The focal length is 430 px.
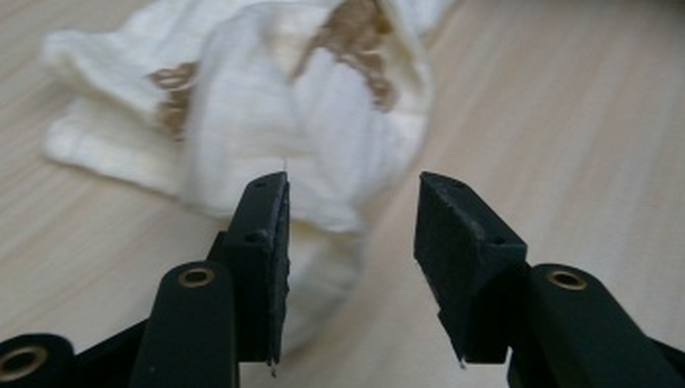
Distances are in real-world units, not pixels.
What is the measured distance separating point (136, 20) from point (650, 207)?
25.5cm

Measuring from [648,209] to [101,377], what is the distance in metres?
0.212

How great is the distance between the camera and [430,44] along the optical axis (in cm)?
22.7

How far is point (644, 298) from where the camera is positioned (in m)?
0.169

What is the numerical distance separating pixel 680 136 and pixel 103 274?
0.263 meters

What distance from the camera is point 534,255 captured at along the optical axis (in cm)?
17.2

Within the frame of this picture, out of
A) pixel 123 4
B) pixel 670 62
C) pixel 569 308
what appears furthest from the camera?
pixel 670 62

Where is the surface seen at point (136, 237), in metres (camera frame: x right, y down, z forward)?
(-0.077, 0.016, 0.155)

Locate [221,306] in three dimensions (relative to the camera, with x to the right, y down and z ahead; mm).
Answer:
(-18, 16, 62)

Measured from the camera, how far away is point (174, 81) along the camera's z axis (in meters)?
0.185

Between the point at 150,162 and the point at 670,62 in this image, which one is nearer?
the point at 150,162

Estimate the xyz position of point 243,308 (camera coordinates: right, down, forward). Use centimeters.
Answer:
(-1.7, 2.0, 7.4)

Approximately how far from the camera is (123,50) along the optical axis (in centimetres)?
19.2

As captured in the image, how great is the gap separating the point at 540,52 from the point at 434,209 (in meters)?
0.183

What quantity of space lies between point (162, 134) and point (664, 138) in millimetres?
234

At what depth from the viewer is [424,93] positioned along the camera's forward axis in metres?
0.188

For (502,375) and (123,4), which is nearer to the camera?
(502,375)

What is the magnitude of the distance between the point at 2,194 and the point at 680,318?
10.29 inches

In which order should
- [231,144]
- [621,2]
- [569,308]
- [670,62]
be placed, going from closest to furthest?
[569,308] < [231,144] < [670,62] < [621,2]

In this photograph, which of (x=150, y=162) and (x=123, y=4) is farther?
(x=123, y=4)

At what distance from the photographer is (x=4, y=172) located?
161 millimetres

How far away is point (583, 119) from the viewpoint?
21.2cm

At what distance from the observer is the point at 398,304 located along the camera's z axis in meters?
0.156
